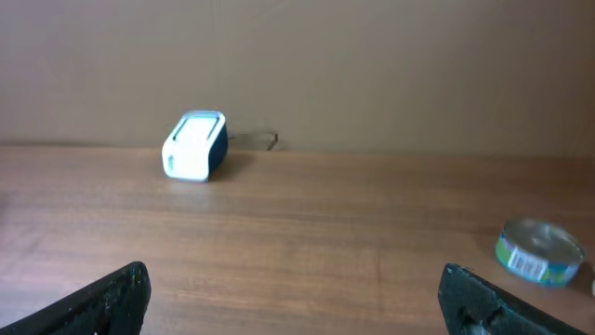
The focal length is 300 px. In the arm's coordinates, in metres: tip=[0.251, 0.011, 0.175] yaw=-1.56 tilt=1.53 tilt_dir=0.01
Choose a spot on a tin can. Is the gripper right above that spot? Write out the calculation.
Tin can: pixel (538, 251)
Going straight down, the gripper lands: below the picture
Gap right in the picture ≈ 0.263 m
Gap up in the picture ≈ 0.182 m
Picture right, in the arm's axes = (cos(yaw), sin(yaw)) = (cos(-1.56), sin(-1.56)) = (0.011, -1.000)
Picture up, in the arm's axes = (-sin(yaw), cos(yaw)) = (1.000, 0.011)
Move = gap right · picture right + gap up · picture up = 0.263 · (0.011, -1.000) + 0.182 · (1.000, 0.011) = (0.185, -0.261) m
Target = tip + move = (0.251, 0.011) + (0.185, -0.261) = (0.436, -0.250) m
Distance to move = √(0.185² + (-0.261)²) = 0.320 m
Lined up (within 0.02 m)? 0.320 ≥ 0.02, so no
